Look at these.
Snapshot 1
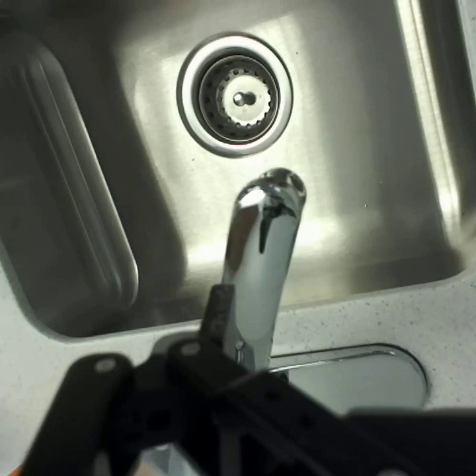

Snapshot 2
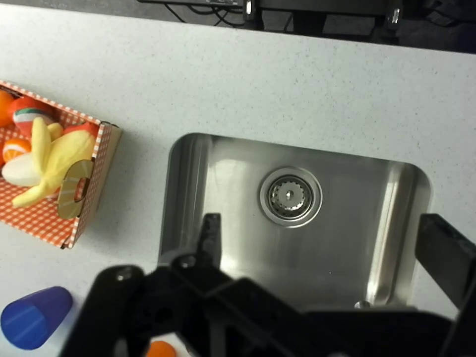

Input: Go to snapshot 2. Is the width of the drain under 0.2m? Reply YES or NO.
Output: YES
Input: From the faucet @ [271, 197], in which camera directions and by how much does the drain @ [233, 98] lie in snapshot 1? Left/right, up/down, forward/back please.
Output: 0.037m left, 0.128m up, 0.316m forward
